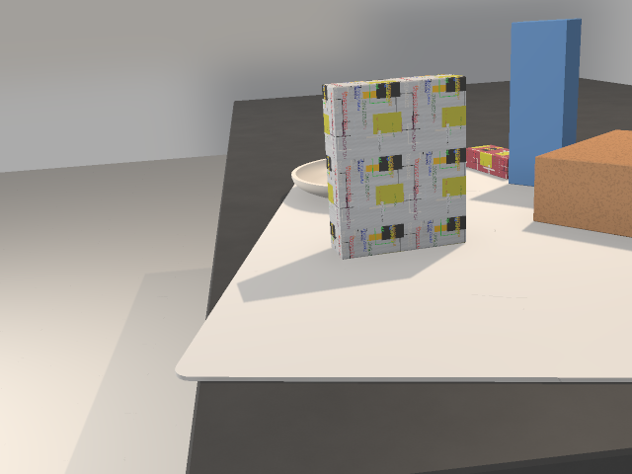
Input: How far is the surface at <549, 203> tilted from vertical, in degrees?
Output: 0
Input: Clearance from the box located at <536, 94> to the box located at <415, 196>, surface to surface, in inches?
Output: 7.4
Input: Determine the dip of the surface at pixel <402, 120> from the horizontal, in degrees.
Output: 90
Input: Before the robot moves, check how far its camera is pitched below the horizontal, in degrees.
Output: 17
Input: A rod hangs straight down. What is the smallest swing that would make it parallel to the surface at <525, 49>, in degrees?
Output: 0
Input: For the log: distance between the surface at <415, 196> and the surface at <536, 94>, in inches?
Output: 9.9
